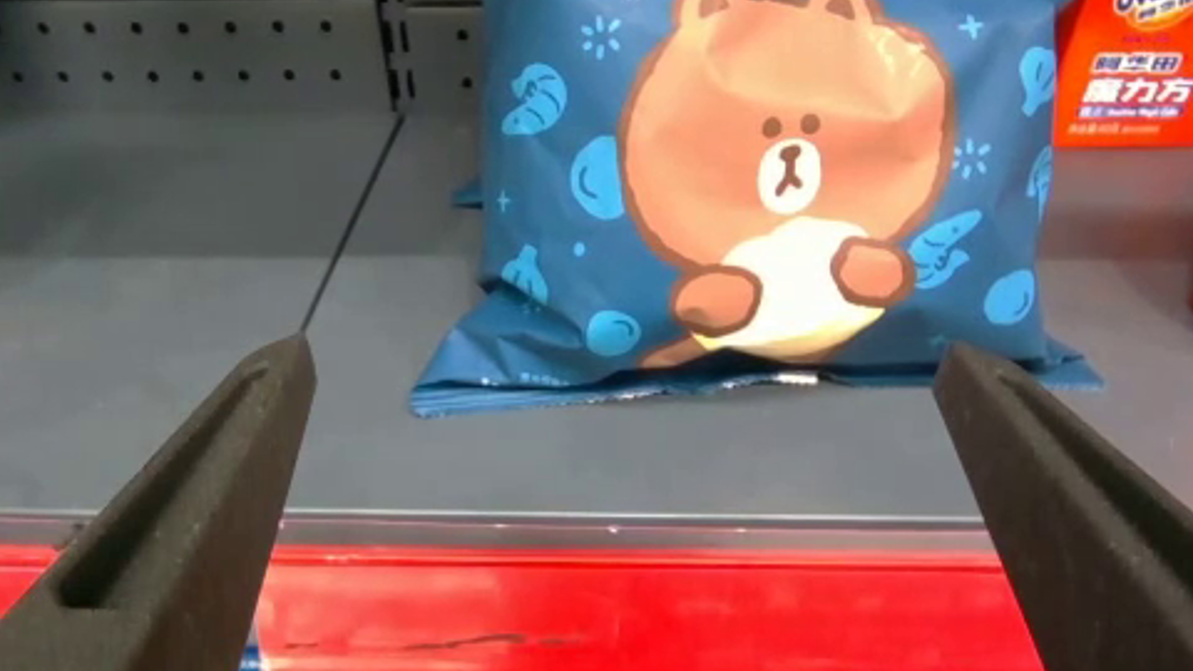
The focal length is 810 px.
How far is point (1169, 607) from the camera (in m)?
0.076
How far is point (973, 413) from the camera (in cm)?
11.4
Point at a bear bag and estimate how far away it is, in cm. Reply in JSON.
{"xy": [779, 167], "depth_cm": 20.8}
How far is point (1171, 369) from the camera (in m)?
0.265
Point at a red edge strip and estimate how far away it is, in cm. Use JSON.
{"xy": [649, 602], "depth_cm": 21.5}
